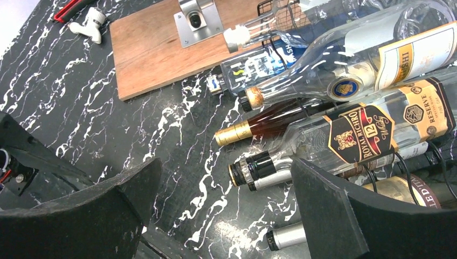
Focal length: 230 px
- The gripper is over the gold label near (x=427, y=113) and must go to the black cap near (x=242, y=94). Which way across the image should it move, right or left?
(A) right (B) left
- B
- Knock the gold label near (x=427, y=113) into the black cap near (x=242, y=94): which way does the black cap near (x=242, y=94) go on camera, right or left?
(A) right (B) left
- B
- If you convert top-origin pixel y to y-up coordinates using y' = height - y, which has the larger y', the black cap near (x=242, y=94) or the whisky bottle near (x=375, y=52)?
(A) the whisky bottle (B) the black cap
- A
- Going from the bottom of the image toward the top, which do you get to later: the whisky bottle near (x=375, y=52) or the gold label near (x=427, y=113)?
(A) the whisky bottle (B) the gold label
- A
